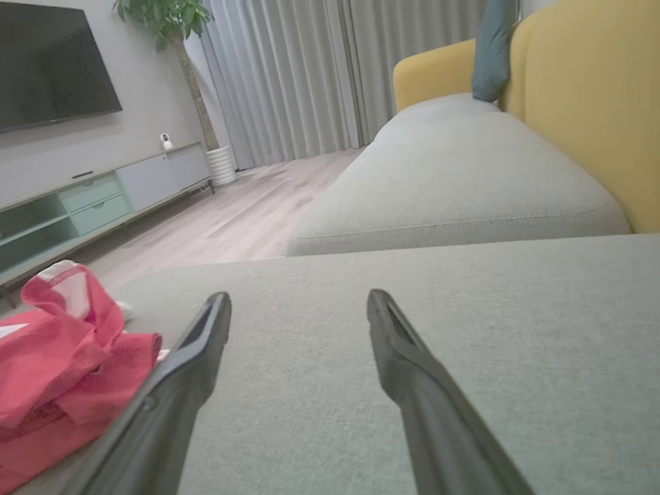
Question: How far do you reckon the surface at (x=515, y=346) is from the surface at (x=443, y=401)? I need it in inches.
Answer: 7.5 inches

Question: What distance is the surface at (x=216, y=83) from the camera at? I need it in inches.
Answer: 153.9 inches

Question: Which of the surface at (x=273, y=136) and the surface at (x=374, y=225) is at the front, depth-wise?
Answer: The surface at (x=374, y=225)

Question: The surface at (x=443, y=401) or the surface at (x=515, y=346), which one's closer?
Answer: The surface at (x=443, y=401)

